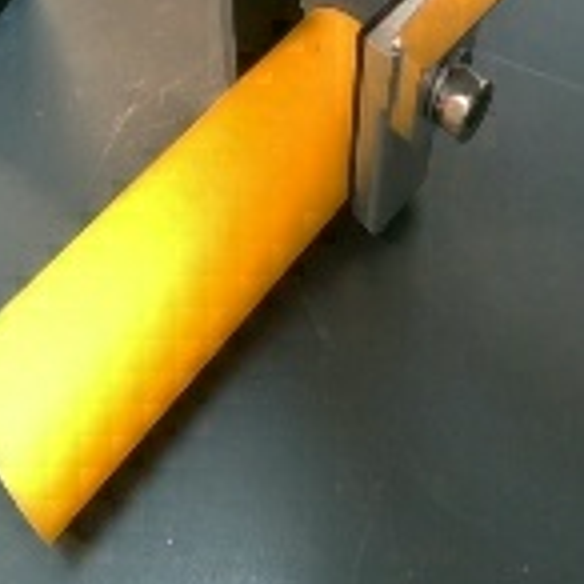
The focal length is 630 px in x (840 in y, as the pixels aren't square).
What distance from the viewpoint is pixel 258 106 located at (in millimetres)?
135

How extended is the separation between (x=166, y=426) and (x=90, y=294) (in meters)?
0.025

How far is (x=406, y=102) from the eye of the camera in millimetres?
117

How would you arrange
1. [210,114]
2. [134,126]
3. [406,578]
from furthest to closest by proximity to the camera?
[134,126] → [210,114] → [406,578]

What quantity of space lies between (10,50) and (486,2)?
0.130 metres

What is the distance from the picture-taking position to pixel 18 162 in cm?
15.6

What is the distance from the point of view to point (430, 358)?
0.431 ft

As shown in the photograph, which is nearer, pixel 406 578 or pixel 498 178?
pixel 406 578

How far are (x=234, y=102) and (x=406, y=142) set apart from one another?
0.038 m

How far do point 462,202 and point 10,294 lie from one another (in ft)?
0.346

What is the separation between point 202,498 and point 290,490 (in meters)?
0.017

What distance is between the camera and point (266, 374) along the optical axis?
0.131 m

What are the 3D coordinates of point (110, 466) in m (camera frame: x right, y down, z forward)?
(-0.033, 0.023, 0.113)

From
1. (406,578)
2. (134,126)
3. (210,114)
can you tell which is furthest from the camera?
(134,126)

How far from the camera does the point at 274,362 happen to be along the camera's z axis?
0.132 meters

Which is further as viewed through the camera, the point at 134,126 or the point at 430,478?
the point at 134,126

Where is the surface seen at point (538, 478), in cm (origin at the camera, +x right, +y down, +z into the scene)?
(4.7, 2.7, 12.1)

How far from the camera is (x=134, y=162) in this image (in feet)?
0.508

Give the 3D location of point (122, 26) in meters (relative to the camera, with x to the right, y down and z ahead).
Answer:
(-0.049, -0.057, 0.175)

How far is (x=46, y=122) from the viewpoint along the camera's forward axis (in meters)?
0.161

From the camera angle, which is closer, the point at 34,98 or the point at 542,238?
the point at 542,238

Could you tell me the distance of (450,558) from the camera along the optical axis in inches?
4.56

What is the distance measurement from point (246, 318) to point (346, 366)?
0.023 meters
